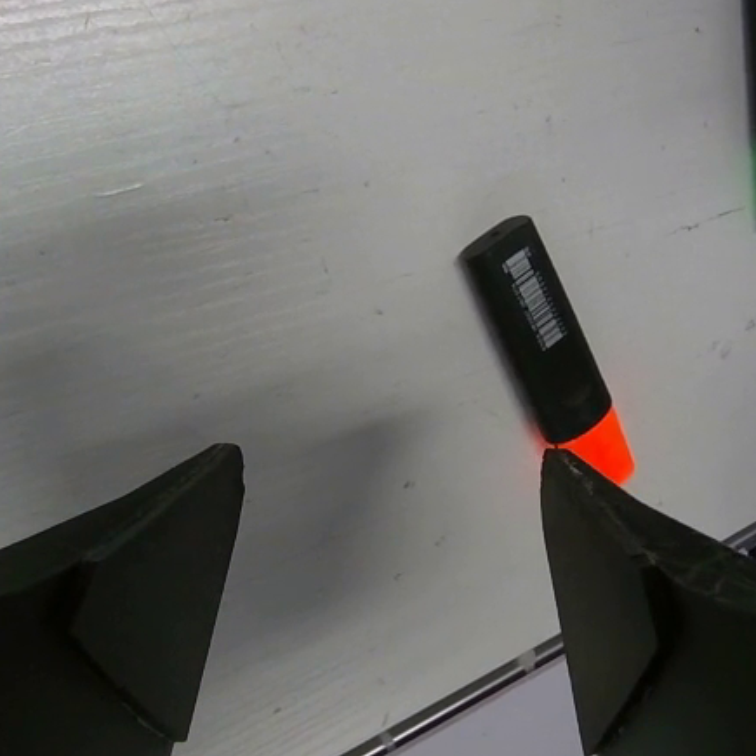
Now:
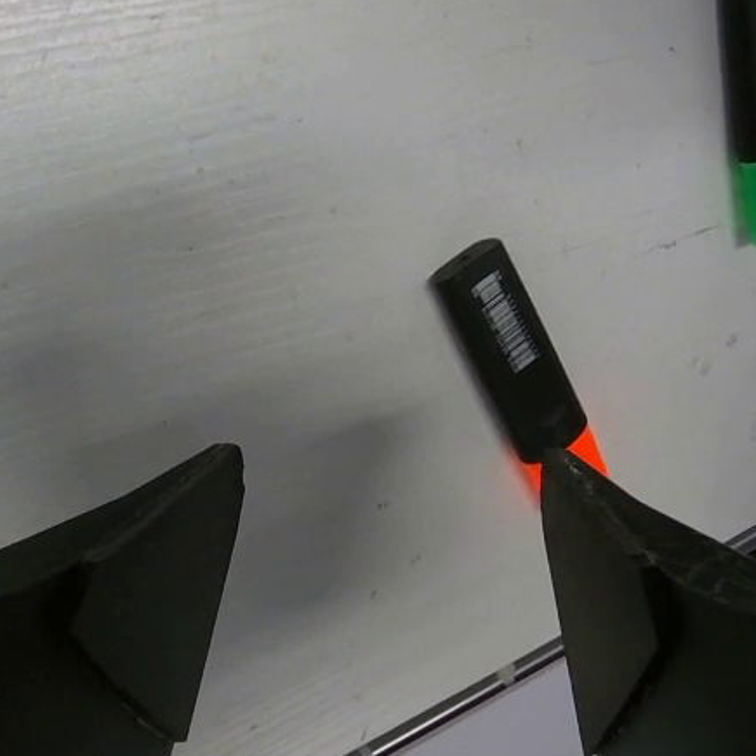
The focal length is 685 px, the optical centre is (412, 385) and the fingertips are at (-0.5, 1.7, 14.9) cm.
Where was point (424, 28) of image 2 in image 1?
[458, 3]
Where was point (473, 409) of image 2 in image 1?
[499, 388]
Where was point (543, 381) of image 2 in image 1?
[569, 360]
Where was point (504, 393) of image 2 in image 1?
[531, 371]
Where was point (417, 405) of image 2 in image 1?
[441, 386]
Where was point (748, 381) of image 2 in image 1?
out of view
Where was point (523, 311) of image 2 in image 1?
[552, 289]
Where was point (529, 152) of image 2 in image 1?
[557, 129]
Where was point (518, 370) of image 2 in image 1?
[546, 348]
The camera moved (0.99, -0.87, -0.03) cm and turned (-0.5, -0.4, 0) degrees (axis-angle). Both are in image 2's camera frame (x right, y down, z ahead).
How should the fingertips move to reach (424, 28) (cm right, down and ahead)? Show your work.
In image 1: (458, 3)
Lens distortion: small
Without the rotation = (458, 3) rotated by (0.5, 0.4, 0) degrees = (463, -5)
Parallax in x = 463 - 424 = 39 px
Pixels from centre = 463 - 412 = 51 px
Depth = (focal length * move right - pixels from centre * move ahead) / parallax = (685 * 0.99 - 51 * (-0.03)) / 39 = (678.15 - (-1.53)) / 39 = 679.68 / 39 = 17.4 cm
Right of the camera = (x - centre x) * depth / focal length = (424 - 412) * 17.4 / 685 = 0.3 cm
Down from the camera = (y - centre y) * depth / focal length = (28 - 385) * 17.4 / 685 = -9.1 cm
Offset = (right, down, depth) - fingertips = (0.3, -9.1, 17.4) - (-0.5, 1.7, 14.9) = (0.8, -10.8, 2.5) cm
Between the fingers? no
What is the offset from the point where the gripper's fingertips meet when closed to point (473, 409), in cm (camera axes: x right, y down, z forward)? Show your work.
In image 1: (499, 388)
Lens distortion: small
Without the rotation = (499, 388) rotated by (0.5, 0.4, 0) degrees = (504, 382)
Parallax in x = 504 - 473 = 31 px
Pixels from centre = 504 - 412 = 92 px
Depth = (focal length * move right - pixels from centre * move ahead) / parallax = (685 * 0.99 - 92 * (-0.03)) / 31 = (678.15 - (-2.76)) / 31 = 680.91 / 31 = 22.0 cm
Right of the camera = (x - centre x) * depth / focal length = (473 - 412) * 22.0 / 685 = 2.0 cm
Down from the camera = (y - centre y) * depth / focal length = (409 - 385) * 22.0 / 685 = 0.8 cm
Offset = (right, down, depth) - fingertips = (2.0, 0.8, 22.0) - (-0.5, 1.7, 14.9) = (2.5, -0.9, 7.1) cm
Between the fingers? no
